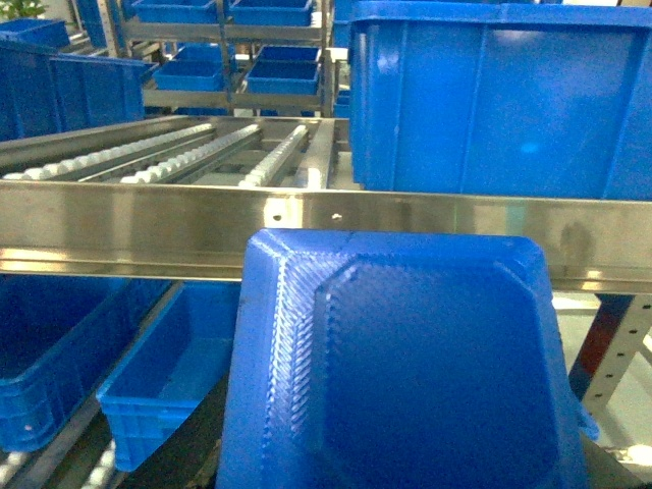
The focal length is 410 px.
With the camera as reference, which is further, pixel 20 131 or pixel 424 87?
pixel 20 131

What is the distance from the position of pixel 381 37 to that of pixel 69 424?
0.878 meters

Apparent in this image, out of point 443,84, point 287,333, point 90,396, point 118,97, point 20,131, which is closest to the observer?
point 287,333

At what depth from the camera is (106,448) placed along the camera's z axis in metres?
0.753

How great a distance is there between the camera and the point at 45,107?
0.774 metres

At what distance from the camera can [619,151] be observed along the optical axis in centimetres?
37.5

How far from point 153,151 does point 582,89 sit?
0.783 meters

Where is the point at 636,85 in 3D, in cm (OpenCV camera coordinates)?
(25.7, -14.5, 35.1)

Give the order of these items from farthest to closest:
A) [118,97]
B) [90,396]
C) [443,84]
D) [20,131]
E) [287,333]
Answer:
[118,97]
[90,396]
[20,131]
[443,84]
[287,333]

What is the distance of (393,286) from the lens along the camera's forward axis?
0.225ft

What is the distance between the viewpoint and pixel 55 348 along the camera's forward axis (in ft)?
2.508

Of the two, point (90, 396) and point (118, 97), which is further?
point (118, 97)

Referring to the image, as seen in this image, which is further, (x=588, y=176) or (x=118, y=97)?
(x=118, y=97)

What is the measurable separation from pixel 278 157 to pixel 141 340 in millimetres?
441

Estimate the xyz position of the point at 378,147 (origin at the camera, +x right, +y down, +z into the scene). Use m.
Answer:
(0.039, -0.099, 0.380)

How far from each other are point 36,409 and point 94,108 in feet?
2.153

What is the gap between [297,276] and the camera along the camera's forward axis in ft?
0.227

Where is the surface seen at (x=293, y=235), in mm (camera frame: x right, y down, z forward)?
(-8, -3, 75)

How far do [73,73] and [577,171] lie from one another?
975 mm

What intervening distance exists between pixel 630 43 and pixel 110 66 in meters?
1.063

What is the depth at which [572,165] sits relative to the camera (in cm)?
38.5

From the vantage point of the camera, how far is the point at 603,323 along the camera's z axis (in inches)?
26.55

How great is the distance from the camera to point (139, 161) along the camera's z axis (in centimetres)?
81.0
